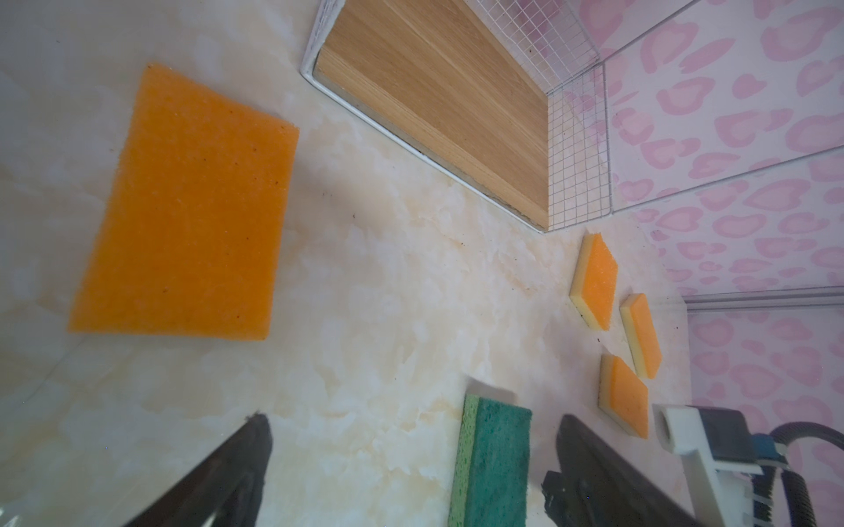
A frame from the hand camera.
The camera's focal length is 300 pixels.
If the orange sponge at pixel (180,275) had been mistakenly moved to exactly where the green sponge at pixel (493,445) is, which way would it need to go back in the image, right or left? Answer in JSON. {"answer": "left"}
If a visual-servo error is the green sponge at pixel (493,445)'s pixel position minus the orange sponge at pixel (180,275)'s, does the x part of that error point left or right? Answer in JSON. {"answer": "right"}
